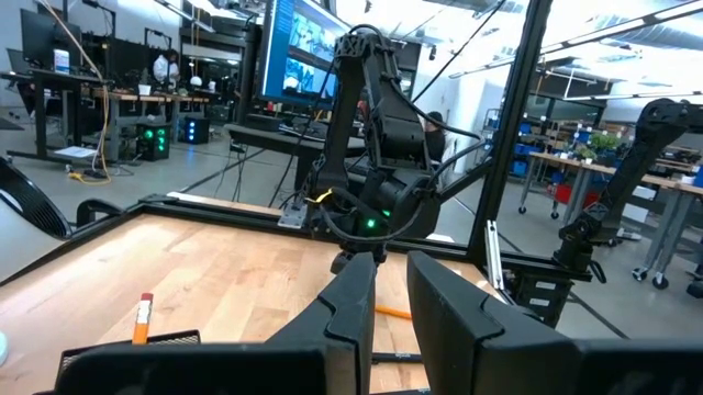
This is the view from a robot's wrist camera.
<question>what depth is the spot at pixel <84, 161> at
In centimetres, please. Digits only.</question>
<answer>350.9</answer>
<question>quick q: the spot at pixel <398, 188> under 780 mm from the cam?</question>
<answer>yes</answer>
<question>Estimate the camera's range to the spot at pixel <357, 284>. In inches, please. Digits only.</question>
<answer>3.2</answer>
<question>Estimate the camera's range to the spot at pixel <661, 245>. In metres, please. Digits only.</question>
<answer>3.391</answer>
